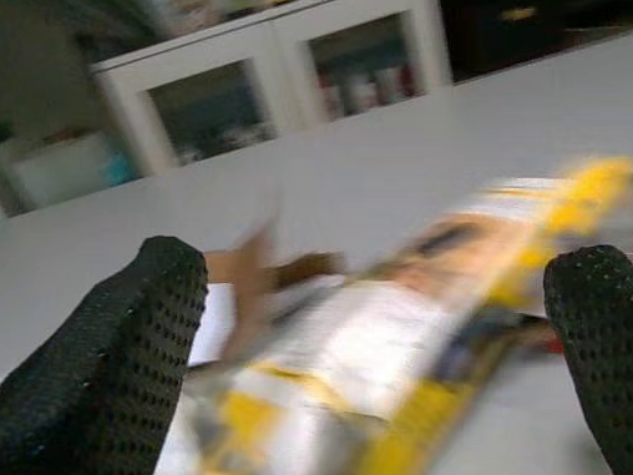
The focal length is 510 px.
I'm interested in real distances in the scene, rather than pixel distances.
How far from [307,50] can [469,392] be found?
100.0cm

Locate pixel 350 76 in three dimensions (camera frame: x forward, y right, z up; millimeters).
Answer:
(1160, 80, 374)

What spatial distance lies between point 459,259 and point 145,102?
101.7cm

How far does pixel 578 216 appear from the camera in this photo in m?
0.250

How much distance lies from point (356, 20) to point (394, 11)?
0.274 ft

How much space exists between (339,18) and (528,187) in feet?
2.993

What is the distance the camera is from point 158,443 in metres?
0.080

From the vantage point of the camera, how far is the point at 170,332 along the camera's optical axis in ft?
0.275

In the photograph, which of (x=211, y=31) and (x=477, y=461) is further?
(x=211, y=31)

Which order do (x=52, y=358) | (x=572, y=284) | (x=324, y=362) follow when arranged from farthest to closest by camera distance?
(x=324, y=362) > (x=572, y=284) > (x=52, y=358)

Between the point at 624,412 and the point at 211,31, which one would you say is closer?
the point at 624,412

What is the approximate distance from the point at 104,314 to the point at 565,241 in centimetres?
23.2

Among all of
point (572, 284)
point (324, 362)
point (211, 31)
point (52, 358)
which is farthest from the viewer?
point (211, 31)

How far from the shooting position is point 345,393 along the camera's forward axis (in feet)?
0.596

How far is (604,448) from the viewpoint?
8.1 cm

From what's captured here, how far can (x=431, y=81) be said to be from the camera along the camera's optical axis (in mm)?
1140

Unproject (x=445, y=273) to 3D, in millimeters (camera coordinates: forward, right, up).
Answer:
(227, 59, -16)

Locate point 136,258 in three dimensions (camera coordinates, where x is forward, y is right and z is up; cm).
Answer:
(9.0, -3.1, -0.4)

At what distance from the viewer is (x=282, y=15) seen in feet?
3.474

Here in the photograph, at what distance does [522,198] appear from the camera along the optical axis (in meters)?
0.265

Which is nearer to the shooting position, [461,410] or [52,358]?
[52,358]

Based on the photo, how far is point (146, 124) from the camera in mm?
1116

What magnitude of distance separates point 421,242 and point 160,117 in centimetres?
99.5
